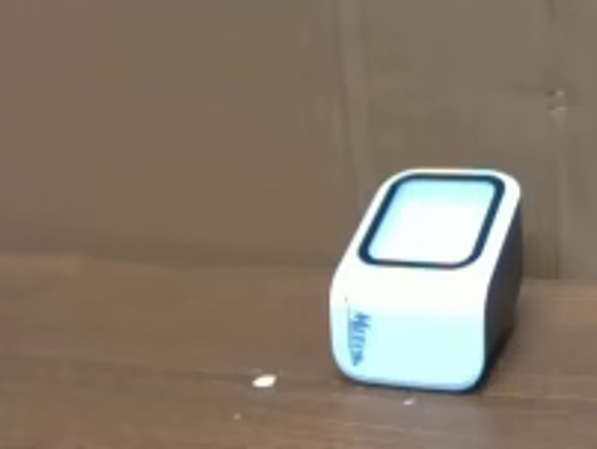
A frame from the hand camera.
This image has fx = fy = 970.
Guess how far the spot at [123, 212] is from the lens. (in cm) No need to be exact. Say it as you would aloud. Answer: Eighty-one centimetres
I'm trying to figure out if the spot at [432, 331] or the spot at [10, 159] is closer to the camera. Which? Answer: The spot at [432, 331]
The spot at [120, 16] is how far from the camera, in cm? No need to be exact. Say it as you would aloud. Answer: Seventy-five centimetres
In this picture, how far from the camera is the spot at [81, 7], in cm? No need to be exact. Say it as you would aloud. Answer: Seventy-seven centimetres
Along the viewing direction, how far away is the spot at [167, 117], in cm? No need to be exact. Say it as you would aloud. Answer: Seventy-six centimetres
